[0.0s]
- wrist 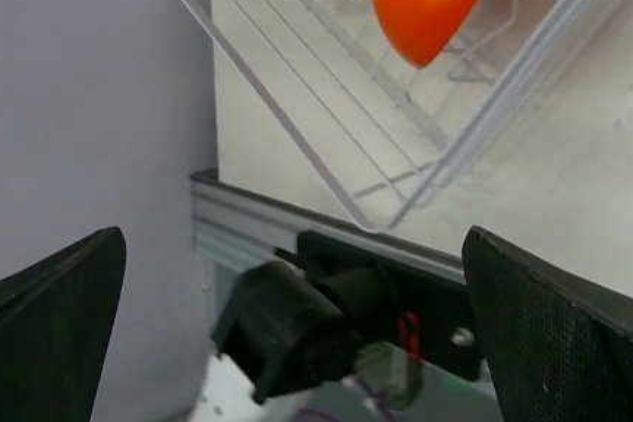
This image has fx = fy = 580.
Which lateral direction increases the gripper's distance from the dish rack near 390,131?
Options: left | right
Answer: left
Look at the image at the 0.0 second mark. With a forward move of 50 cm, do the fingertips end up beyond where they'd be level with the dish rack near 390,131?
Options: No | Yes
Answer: Yes
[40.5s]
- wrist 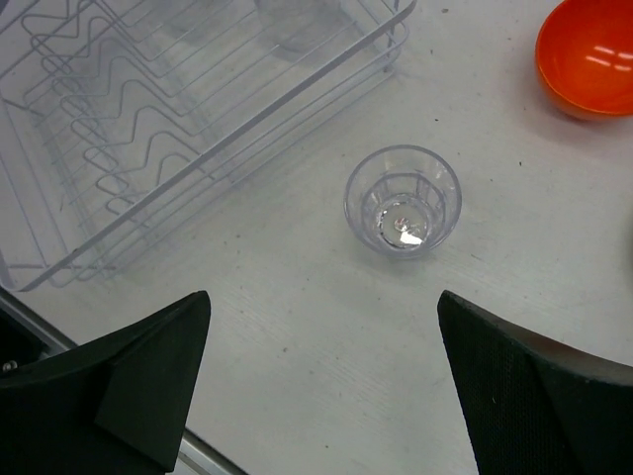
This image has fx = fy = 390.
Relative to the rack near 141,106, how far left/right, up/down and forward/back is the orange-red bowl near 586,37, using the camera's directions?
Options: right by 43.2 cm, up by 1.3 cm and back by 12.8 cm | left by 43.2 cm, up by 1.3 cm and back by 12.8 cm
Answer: right by 43.2 cm, up by 1.3 cm and back by 12.8 cm
